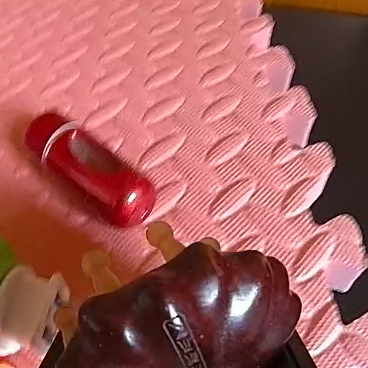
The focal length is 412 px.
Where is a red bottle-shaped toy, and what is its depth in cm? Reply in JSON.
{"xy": [89, 169], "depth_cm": 16.2}
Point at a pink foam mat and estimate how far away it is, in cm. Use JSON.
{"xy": [118, 68], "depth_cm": 23.9}
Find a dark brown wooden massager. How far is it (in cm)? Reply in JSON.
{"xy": [186, 349], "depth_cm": 8.2}
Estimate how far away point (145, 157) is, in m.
0.196
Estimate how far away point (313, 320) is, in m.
0.148
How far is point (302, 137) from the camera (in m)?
0.208
